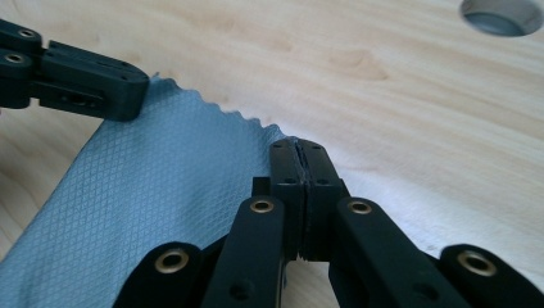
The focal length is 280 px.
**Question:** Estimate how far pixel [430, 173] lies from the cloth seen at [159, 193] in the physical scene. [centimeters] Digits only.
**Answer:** 13.1

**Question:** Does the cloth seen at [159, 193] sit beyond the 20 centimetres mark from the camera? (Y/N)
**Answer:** N

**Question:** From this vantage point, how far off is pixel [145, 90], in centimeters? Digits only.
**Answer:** 12.3

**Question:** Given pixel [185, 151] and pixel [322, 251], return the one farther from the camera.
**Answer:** pixel [185, 151]

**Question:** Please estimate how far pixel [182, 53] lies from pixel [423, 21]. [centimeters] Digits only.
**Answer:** 17.3

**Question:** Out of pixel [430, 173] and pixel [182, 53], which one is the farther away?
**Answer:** pixel [182, 53]

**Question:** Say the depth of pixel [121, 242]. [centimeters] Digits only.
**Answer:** 12.0

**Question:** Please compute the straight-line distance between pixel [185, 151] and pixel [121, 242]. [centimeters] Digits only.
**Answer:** 4.8

